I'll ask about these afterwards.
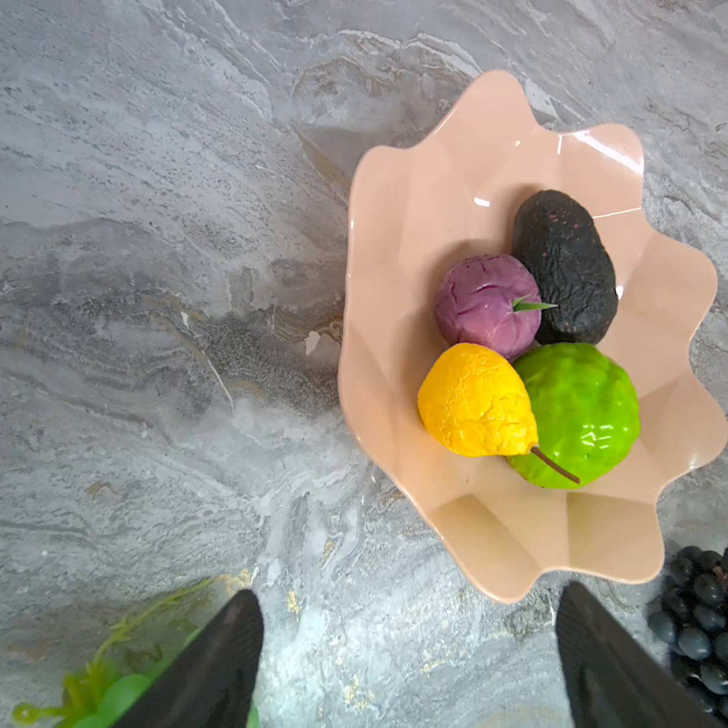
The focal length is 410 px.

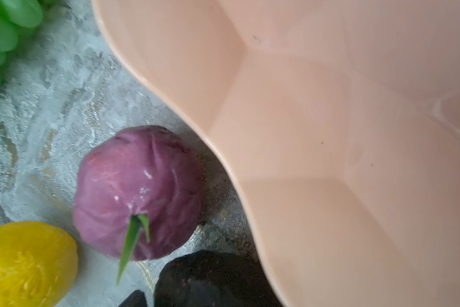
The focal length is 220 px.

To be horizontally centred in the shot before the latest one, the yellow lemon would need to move left.
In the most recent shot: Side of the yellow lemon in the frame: left.
